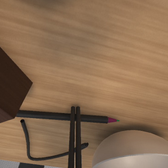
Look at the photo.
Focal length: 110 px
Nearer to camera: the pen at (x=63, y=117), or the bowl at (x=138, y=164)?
pen
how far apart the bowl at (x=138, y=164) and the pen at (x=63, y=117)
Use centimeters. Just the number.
13.6
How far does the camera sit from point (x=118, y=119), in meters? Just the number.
0.133
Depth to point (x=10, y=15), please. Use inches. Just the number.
2.6
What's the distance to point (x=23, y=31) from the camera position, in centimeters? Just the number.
7.1
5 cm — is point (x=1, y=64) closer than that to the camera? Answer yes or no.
no
